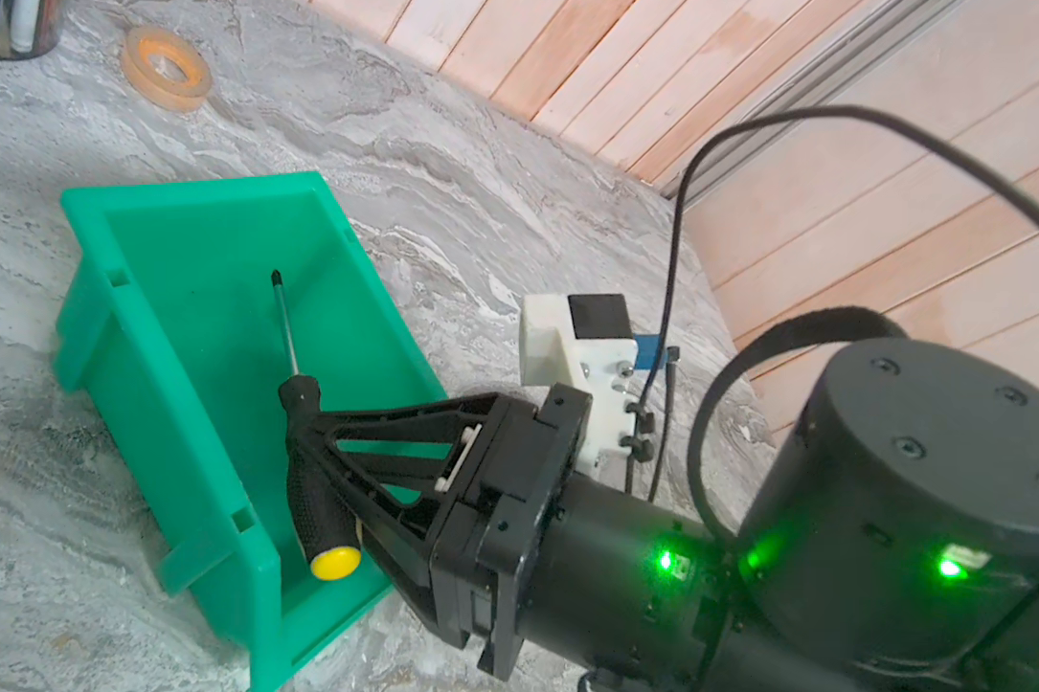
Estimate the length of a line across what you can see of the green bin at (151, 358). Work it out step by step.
Physical size ≈ 13.0 cm
Opposite edges: (127, 465), (404, 323)
Size in pixels = √((404 - 127)² + (465 - 323)²) = 311 px
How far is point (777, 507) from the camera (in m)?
0.163
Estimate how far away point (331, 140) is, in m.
0.457
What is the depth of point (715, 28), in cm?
68.1
